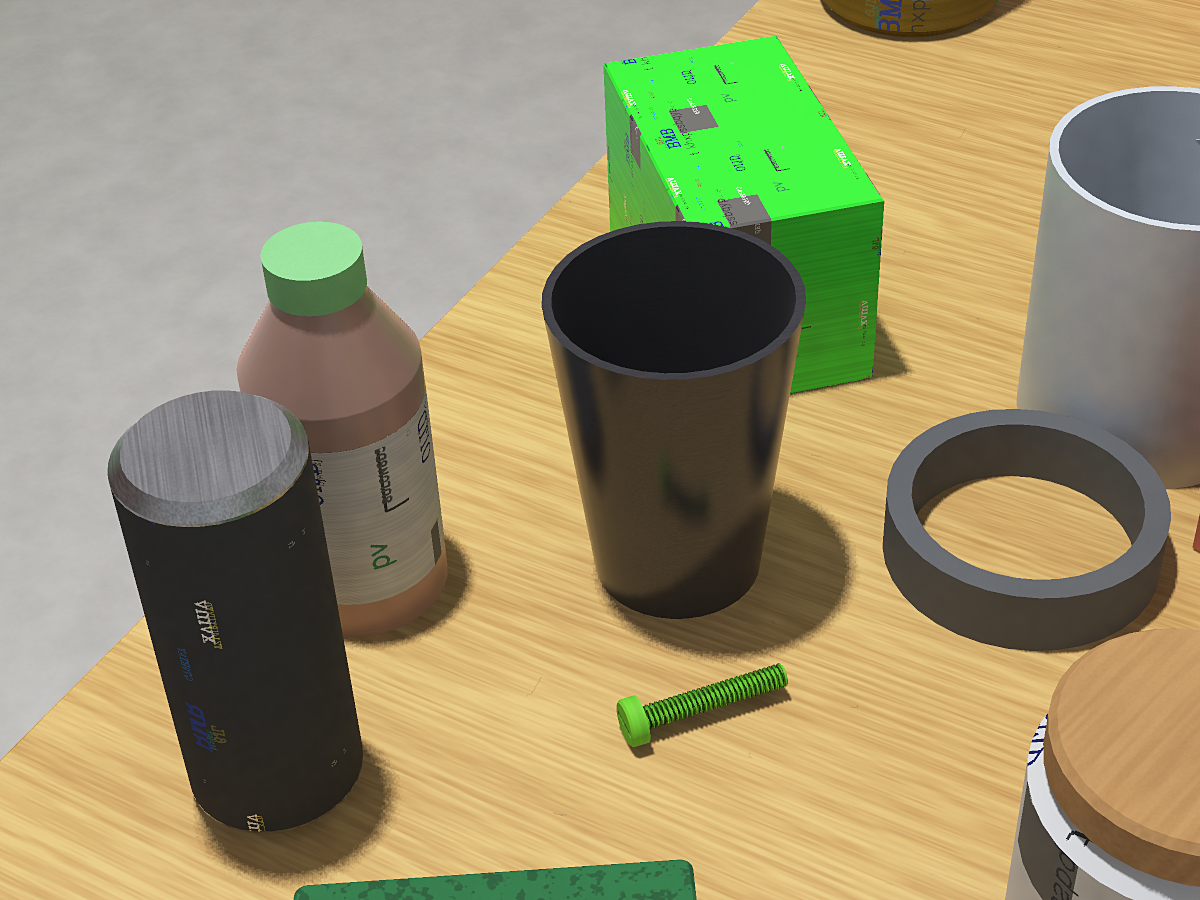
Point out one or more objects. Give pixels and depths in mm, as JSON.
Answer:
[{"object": "can", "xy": [240, 606], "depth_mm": 527}, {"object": "bolt", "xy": [693, 702], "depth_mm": 613}]

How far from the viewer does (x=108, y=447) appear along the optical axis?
185.3 centimetres

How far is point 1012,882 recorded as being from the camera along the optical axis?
51.2cm

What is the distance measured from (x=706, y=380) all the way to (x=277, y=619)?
140mm

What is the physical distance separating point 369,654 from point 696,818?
0.412 ft

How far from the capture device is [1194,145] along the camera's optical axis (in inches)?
27.37

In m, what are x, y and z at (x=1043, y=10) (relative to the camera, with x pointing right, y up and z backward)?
(0.212, 0.210, -0.949)

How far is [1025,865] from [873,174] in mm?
416

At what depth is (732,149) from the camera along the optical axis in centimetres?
71.9

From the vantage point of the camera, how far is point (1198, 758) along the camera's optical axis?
0.47 metres

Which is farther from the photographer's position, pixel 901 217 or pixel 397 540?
pixel 901 217

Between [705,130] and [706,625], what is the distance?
19.2cm

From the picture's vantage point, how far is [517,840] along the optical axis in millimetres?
588

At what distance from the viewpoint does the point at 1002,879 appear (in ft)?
1.87

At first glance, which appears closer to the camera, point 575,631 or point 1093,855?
point 1093,855

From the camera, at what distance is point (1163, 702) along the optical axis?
1.570 ft

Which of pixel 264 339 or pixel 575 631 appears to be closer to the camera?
pixel 264 339

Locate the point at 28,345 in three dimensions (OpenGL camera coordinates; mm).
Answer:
(-570, 104, -1976)
